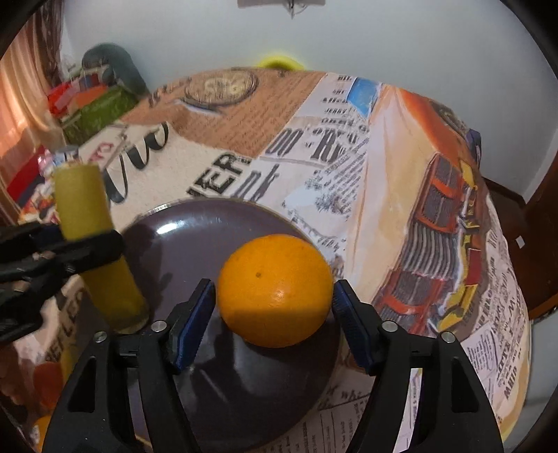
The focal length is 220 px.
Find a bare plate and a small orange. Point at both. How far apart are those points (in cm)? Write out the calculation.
Bare plate: at (243, 393), depth ≈ 10.0 cm
Small orange: at (276, 283), depth ≈ 10.0 cm
Difference in the image plane ≈ 7.4 cm
Depth difference = 10.0 - 10.0 = 0.0 cm
Straight-line distance = √(difference in the image plane² + depth difference²) = √(7.4² + 0.0²) = 7.4 cm
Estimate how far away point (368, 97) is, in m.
0.27
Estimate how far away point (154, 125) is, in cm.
26.2
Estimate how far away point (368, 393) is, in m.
0.10
